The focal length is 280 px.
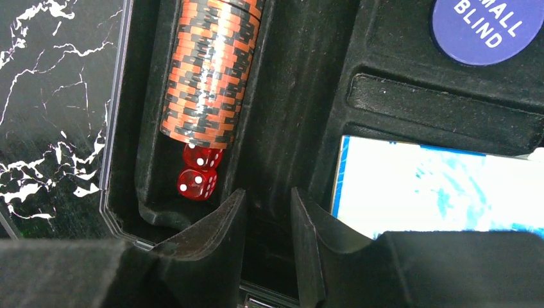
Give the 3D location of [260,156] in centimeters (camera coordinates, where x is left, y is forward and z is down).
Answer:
(0.7, 15.9, 0.0)

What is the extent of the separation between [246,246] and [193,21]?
0.112m

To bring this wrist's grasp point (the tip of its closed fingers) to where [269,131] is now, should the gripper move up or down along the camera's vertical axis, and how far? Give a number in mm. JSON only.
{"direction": "up", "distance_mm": 33}

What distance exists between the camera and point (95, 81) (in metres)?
0.193

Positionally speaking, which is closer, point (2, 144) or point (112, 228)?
point (112, 228)

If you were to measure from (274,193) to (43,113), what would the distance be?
18.6 cm

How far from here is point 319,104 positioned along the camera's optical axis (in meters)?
0.147

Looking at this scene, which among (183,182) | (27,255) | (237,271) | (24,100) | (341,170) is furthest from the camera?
(24,100)

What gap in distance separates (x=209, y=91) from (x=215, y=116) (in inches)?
0.48

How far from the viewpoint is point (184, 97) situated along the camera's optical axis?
5.17 inches

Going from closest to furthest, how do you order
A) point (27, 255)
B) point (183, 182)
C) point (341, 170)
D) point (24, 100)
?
point (27, 255), point (341, 170), point (183, 182), point (24, 100)

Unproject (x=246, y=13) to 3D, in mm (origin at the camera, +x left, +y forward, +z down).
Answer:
(12, 128, -66)

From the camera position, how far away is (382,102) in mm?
146

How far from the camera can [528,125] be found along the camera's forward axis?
0.435ft

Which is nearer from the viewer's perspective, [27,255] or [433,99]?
[27,255]

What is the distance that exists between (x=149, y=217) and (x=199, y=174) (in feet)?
0.119

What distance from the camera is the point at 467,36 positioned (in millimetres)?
133

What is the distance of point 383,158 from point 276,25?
0.279 feet

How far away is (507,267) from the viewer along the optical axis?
0.031m

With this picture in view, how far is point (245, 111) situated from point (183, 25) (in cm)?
4.9

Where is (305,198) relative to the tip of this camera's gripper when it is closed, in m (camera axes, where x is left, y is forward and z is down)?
(-0.016, -0.028, -0.001)

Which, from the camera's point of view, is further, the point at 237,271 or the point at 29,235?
the point at 29,235

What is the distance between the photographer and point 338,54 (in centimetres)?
14.1

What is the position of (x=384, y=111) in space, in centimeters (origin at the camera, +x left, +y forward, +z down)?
(-5.9, 14.6, -2.4)

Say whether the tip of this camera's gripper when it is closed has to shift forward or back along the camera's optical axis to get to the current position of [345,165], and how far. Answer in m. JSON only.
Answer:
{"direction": "back", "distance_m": 0.020}

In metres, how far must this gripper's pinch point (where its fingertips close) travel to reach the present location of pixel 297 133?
0.037

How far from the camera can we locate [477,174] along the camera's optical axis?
114 millimetres
